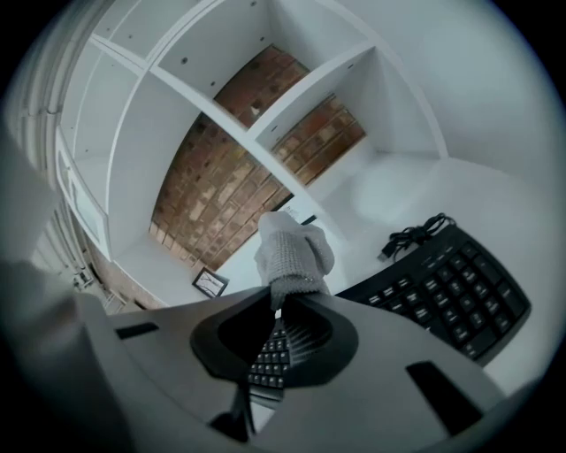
does the spot at pixel <314, 148> sit closer to the lens than the spot at pixel <174, 211> does
=> yes
does the cloth seen at <292, 252> sit closer to the lens than the spot at pixel <202, 177> does
=> yes
does the spot at pixel <327, 122> sit closer to the lens than the spot at pixel <363, 183> does
=> no
does the spot at pixel <187, 114> sit closer to the lens than the spot at pixel <199, 162> does
=> yes
How far would I have to move to get from the cloth seen at <292, 252> to the spot at pixel <174, 211> in a straight line in inches?
=> approximately 28.0 in
